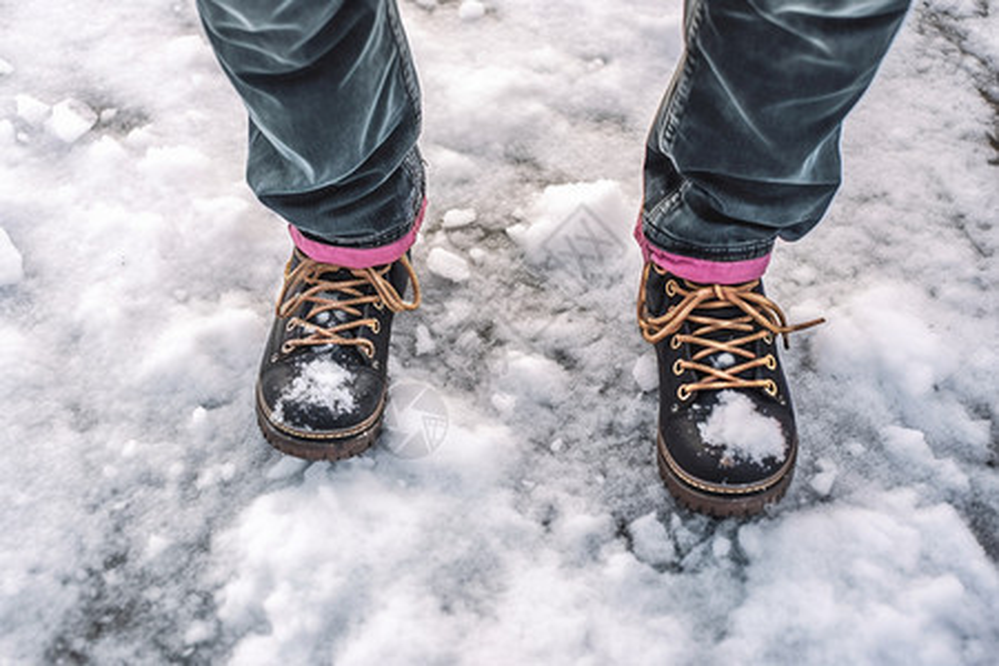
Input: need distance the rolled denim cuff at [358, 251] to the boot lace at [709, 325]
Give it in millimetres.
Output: 294
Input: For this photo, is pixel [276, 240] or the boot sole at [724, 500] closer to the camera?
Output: boot sole at [724, 500]
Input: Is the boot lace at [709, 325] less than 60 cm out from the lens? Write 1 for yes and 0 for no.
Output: 0
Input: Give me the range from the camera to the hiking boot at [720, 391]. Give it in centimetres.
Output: 98.5
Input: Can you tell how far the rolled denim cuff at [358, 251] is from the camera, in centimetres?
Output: 100.8
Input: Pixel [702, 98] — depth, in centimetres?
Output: 89.6
